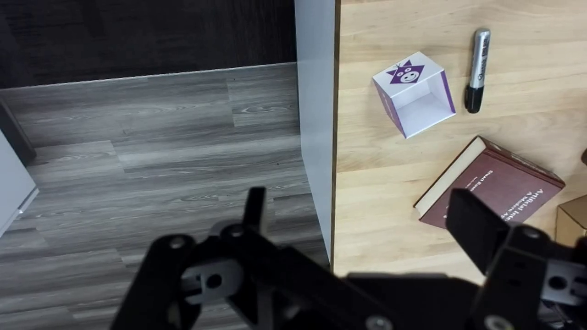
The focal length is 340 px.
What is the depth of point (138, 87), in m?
1.392
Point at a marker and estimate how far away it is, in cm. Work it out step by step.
Position in the image: (478, 70)
Edge pixels: (471, 113), (482, 28)
Span in pixels = √((482 - 471)² + (113 - 28)²) = 86 px
Physical span ≈ 14.0 cm
Depth = focal length × physical span / span in pixels = 340 × 14.0 / 86 = 55.3 cm
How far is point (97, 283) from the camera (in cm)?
210.2
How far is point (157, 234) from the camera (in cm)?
191.0
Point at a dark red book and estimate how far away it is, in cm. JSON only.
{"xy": [495, 178], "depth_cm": 65.4}
